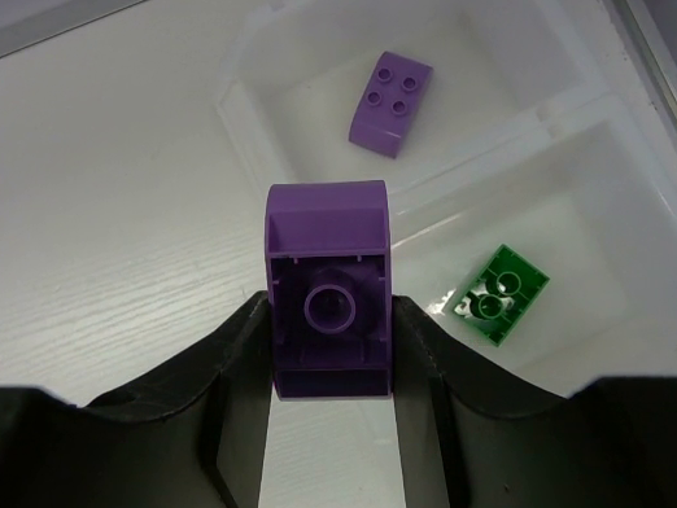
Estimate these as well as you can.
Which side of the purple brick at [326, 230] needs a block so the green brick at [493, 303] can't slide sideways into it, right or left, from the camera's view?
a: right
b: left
a
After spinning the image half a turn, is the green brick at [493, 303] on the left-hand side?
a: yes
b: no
a
